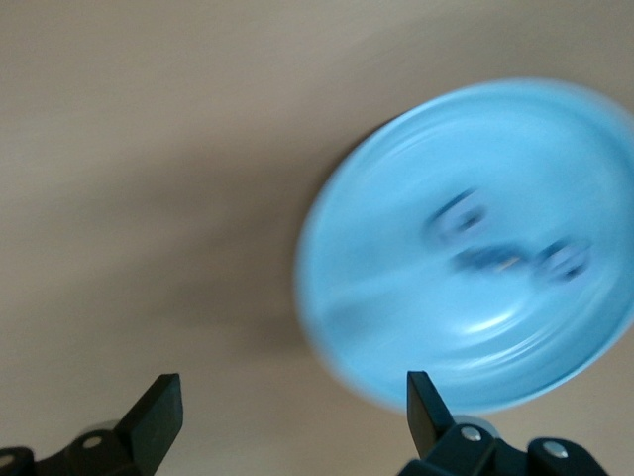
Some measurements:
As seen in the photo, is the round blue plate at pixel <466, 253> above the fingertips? Yes.
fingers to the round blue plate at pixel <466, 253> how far Around 5.1 in to the round blue plate at pixel <466, 253>.
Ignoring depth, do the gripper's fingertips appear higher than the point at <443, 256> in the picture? No.
